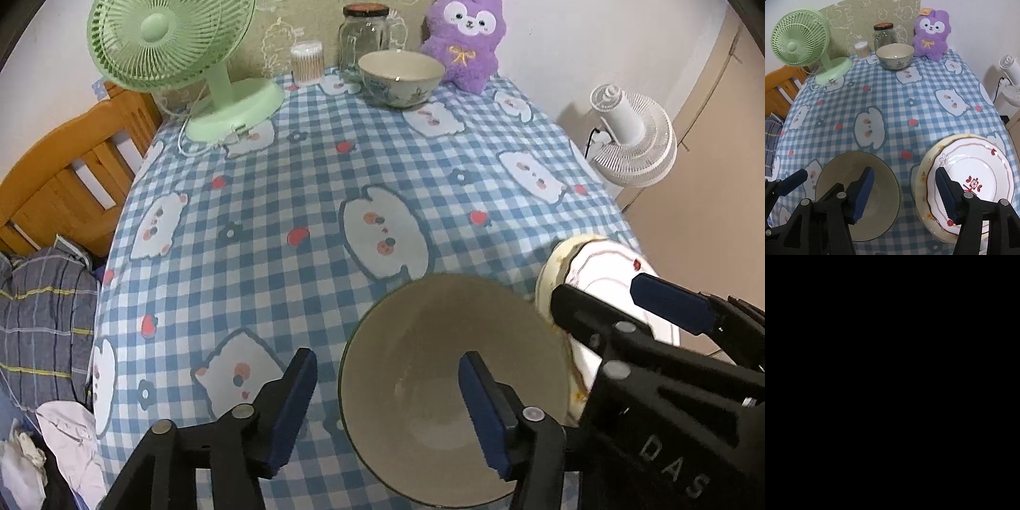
Measured from the camera, the closer of the plain grey-green ceramic bowl at (882, 202) and the blue checked tablecloth at (894, 109) is the plain grey-green ceramic bowl.
Comparing the surface at (832, 79) and the white red-trimmed plate at (979, 165), the smaller distance from the camera belongs to the white red-trimmed plate at (979, 165).
By my estimate, the cream floral plate at (921, 177) is 19 centimeters from the camera.
The estimated distance from the blue checked tablecloth at (894, 109) to the surface at (811, 133) is 24 centimeters.
